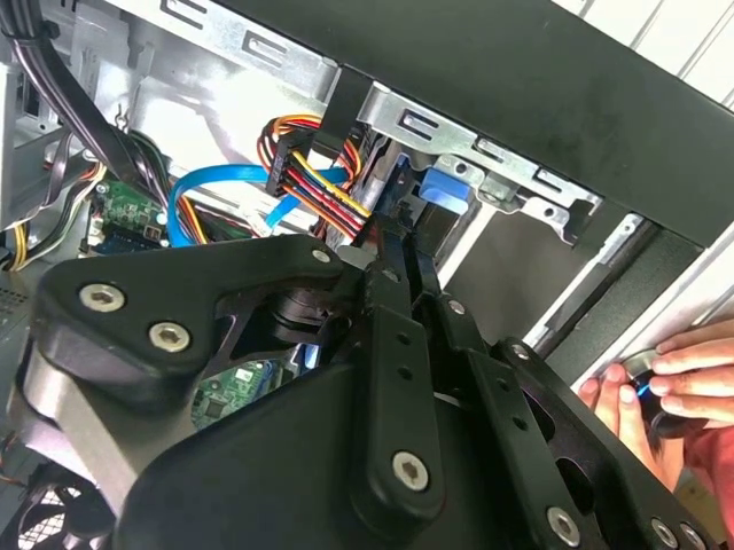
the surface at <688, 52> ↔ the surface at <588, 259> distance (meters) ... 0.220
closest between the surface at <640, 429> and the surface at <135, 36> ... surface at <135, 36>
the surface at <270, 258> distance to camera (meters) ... 0.100
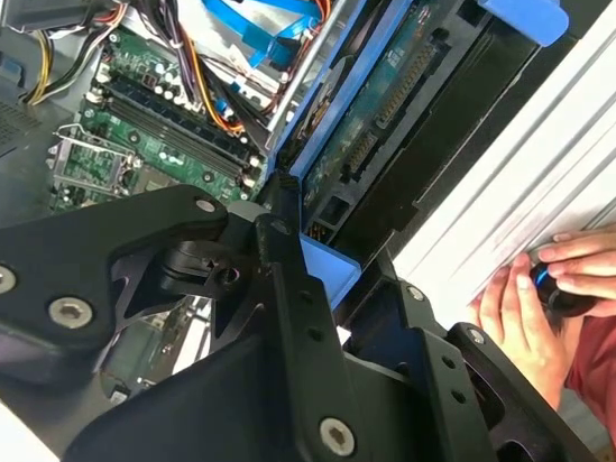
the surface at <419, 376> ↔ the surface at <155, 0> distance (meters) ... 0.291
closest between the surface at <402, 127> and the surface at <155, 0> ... surface at <402, 127>
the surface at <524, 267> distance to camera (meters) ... 0.453
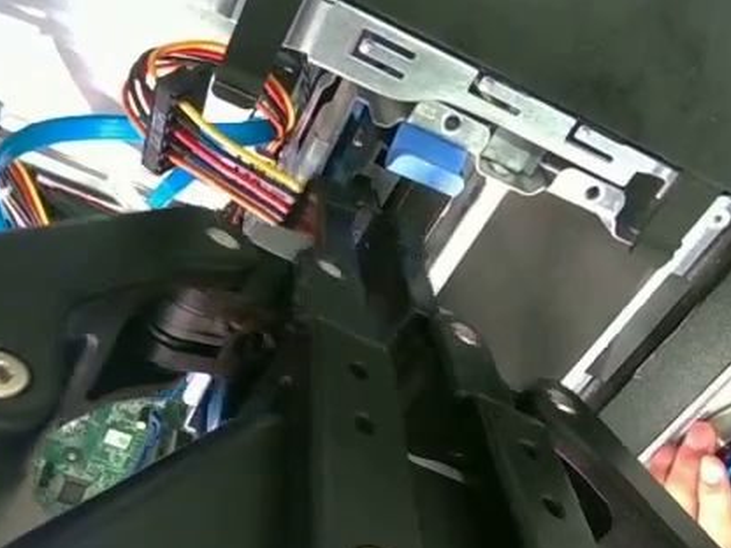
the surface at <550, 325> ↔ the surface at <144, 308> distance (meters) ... 0.153
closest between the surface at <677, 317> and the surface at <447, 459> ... surface at <447, 459>
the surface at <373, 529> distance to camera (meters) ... 0.067
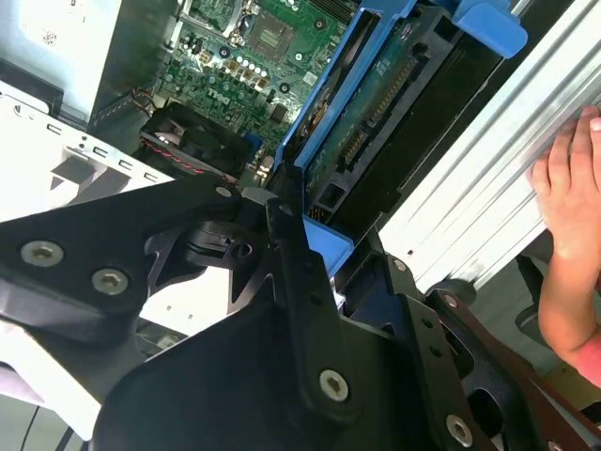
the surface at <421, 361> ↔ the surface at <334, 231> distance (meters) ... 0.054
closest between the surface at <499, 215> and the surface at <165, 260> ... surface at <165, 260>
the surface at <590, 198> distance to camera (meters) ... 0.434
